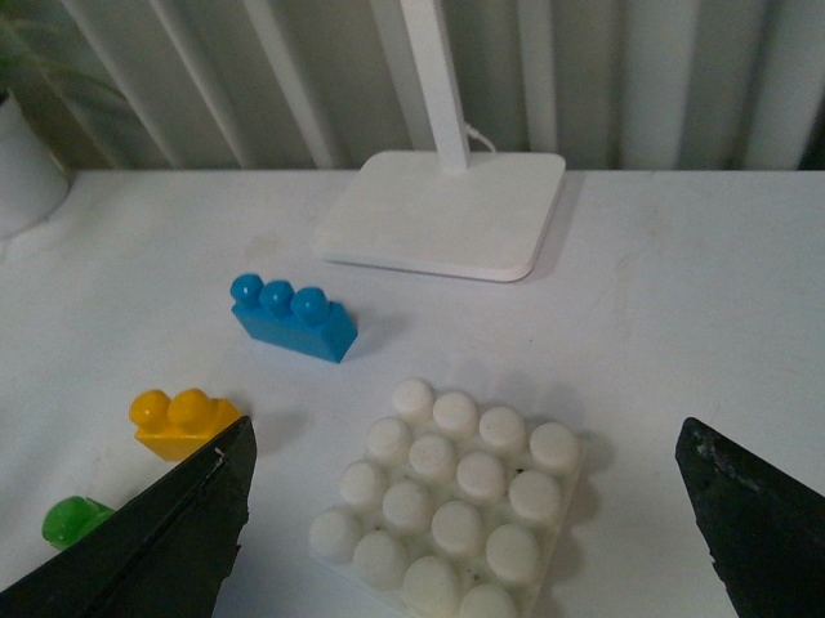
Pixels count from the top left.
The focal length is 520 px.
### Robot, how far forward along the gripper's pointing direction is the yellow block located at x=173, y=428 from your fingertips?
17.2 centimetres forward.

### Looking at the gripper, is the yellow block located at x=173, y=428 off to its left or its right?
For the yellow block located at x=173, y=428, it's left.

